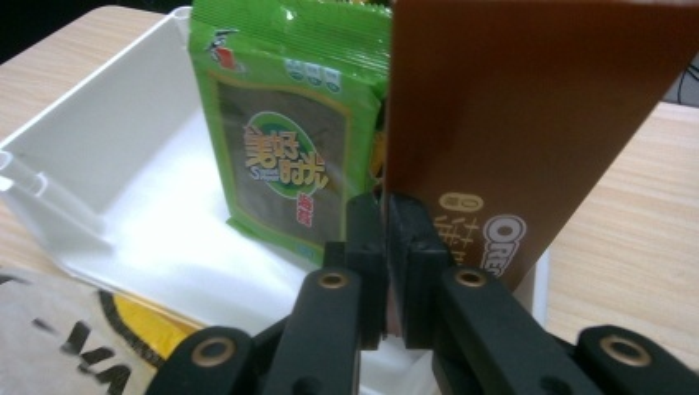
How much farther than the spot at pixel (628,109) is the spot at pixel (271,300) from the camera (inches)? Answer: 6.0 inches
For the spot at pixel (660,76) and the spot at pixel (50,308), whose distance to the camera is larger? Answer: The spot at pixel (50,308)
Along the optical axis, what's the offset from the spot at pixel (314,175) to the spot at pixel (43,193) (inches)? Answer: 1.2 inches
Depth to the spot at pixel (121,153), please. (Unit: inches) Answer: 10.6 inches
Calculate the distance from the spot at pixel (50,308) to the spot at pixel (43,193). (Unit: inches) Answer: 4.2 inches
